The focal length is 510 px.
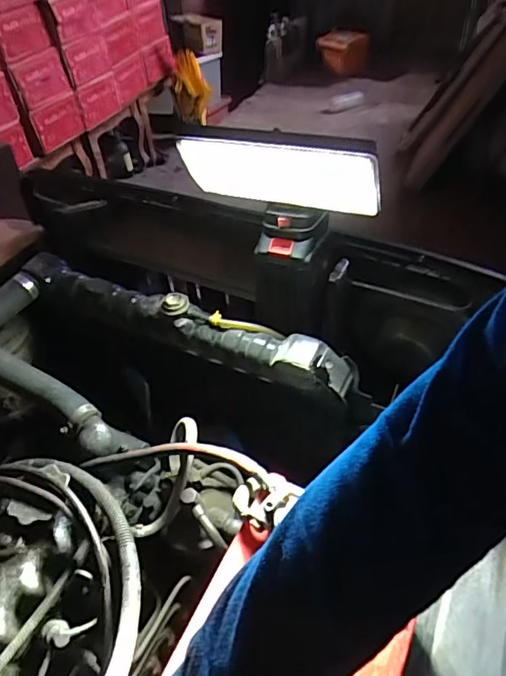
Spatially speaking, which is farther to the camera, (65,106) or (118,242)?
(65,106)

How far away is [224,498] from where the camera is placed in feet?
2.15

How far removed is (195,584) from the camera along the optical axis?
0.62 m

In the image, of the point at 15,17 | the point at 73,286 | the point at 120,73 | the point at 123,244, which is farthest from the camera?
the point at 120,73

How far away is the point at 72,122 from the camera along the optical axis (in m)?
2.33

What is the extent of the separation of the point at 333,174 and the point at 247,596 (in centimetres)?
40.5

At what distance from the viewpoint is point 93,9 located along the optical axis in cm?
225.3

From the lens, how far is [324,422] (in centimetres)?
71.3

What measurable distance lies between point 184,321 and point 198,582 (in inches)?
12.89

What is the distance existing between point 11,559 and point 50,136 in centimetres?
212.1

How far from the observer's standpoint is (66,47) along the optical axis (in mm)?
2309

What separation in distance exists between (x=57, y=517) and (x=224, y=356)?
0.28 metres

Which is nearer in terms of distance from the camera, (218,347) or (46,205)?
(218,347)

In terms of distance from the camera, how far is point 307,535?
0.954ft

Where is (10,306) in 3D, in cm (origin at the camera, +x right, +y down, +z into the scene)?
(-36.6, -4.8, 77.0)

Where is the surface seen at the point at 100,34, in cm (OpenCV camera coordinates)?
(-69.0, -136.7, 230.4)

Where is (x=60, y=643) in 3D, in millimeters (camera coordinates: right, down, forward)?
(-197, 312, 522)

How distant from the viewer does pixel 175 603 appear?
60.7 centimetres

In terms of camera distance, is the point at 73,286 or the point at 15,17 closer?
the point at 73,286

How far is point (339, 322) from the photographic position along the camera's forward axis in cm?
75.7

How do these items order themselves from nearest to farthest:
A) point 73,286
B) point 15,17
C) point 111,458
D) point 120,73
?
point 111,458, point 73,286, point 15,17, point 120,73

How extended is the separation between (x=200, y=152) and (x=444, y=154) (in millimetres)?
2084

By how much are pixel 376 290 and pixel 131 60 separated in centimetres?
240.9
